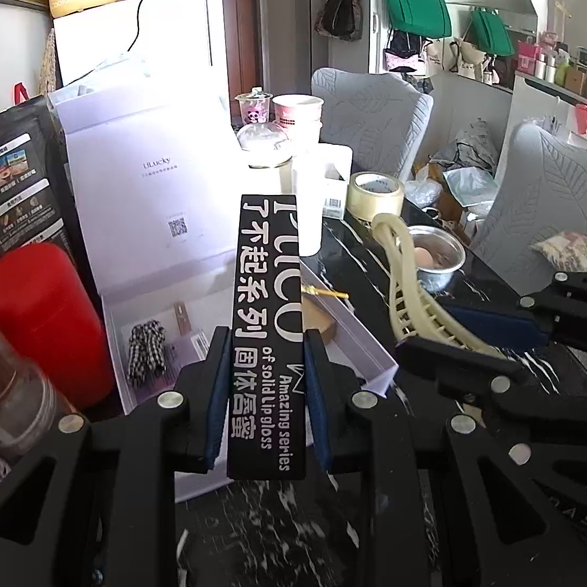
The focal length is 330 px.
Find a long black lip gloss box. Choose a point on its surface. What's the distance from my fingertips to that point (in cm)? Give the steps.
Where the fingertips would meet: at (262, 337), depth: about 13.1 cm
Long black lip gloss box: at (268, 318), depth: about 11.5 cm
Forward = object depth - fingertip depth = 11.5 - 13.1 = -1.6 cm
Right of the fingertips: about 0.2 cm
Down from the fingertips: about -1.1 cm
Total distance = sqrt(forward^2 + right^2 + down^2) = sqrt((-1.6)^2 + 0.2^2 + (-1.1)^2) = 2.0 cm
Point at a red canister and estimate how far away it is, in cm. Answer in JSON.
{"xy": [42, 318], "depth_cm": 20.9}
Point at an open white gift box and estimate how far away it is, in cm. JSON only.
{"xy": [158, 189], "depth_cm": 37.6}
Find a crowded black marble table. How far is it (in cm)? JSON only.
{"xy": [373, 264], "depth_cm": 44.5}
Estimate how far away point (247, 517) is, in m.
0.202
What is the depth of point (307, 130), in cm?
52.4
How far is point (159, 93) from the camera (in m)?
0.385
